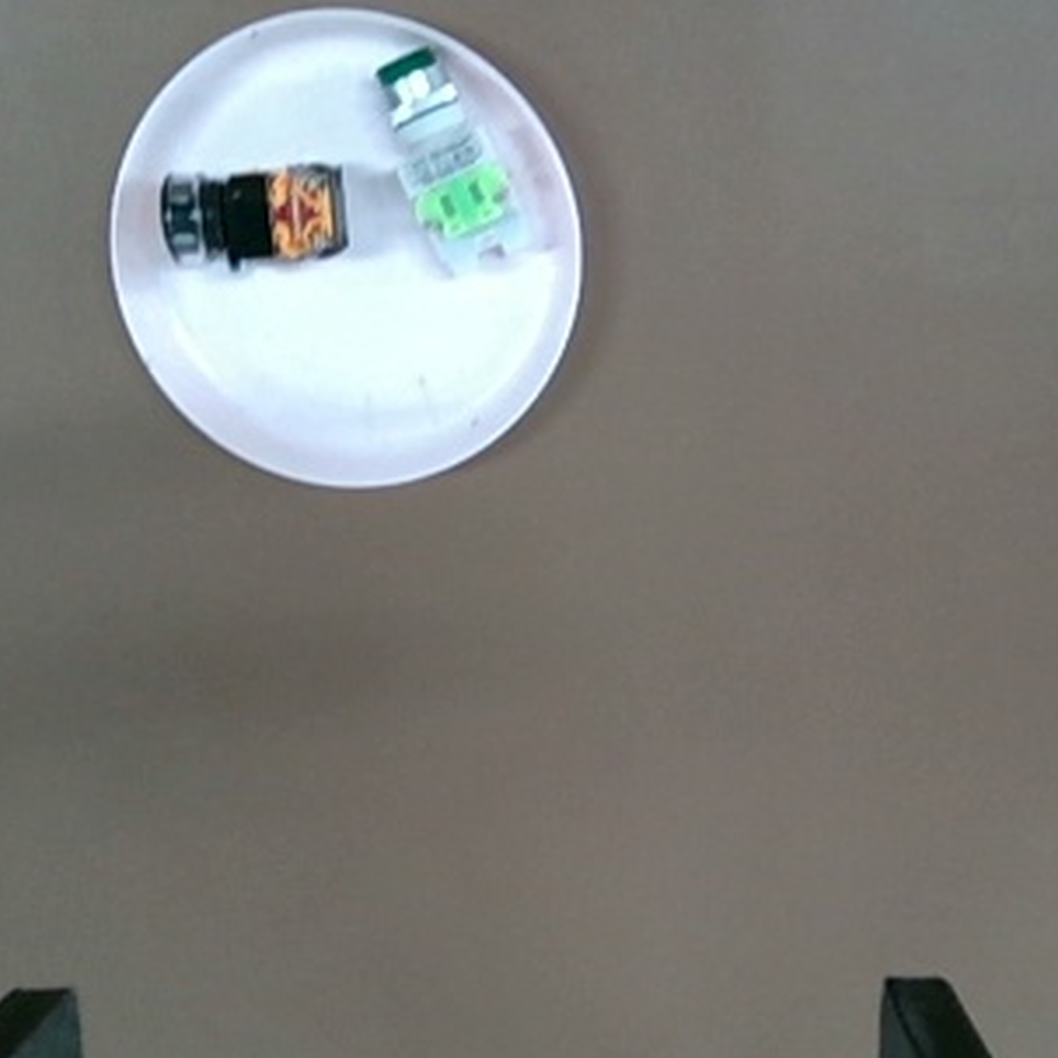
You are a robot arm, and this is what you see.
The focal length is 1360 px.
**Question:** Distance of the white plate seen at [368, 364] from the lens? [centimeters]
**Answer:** 55.4 centimeters.

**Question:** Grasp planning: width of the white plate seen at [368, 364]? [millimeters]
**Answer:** 184 millimeters.

